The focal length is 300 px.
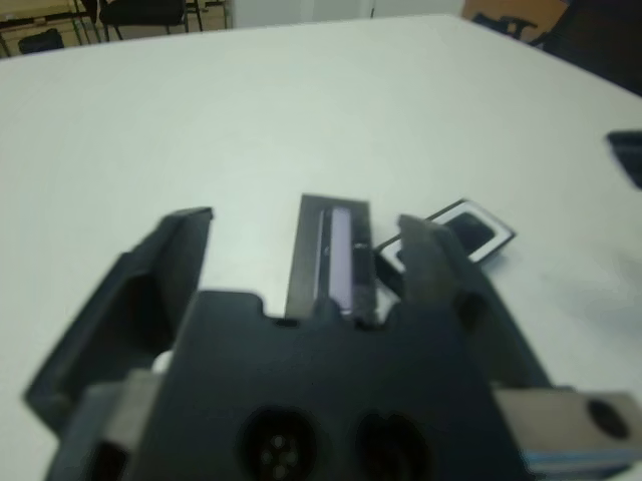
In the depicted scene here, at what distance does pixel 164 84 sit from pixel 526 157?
1.467 feet

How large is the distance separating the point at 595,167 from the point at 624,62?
113.0cm

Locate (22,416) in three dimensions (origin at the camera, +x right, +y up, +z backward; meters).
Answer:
(-0.141, -0.088, -0.143)

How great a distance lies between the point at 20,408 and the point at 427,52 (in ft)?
2.319

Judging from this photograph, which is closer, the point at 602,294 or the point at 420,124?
the point at 602,294

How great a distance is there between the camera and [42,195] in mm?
239

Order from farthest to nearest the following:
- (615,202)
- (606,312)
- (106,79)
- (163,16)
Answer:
(163,16), (106,79), (615,202), (606,312)

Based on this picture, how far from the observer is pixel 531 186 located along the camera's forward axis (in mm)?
302

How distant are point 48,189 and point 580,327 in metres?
0.415

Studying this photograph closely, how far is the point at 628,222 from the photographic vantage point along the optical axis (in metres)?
0.276

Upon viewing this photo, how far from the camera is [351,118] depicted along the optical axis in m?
0.363

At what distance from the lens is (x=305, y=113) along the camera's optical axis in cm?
36.0

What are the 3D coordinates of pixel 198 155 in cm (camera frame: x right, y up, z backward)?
(-10.2, 8.4, -28.8)

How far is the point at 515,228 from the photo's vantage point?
258mm

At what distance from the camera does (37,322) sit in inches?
6.83

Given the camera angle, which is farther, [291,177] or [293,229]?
[291,177]

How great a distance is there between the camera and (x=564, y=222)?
269 millimetres

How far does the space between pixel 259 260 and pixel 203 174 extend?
11.1 cm

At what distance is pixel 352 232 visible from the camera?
0.204m

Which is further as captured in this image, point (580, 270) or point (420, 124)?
point (420, 124)

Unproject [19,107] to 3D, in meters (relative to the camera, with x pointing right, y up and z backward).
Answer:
(-0.313, 0.148, -0.317)

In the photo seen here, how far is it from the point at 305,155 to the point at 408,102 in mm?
202

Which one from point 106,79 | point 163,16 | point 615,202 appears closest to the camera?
point 615,202
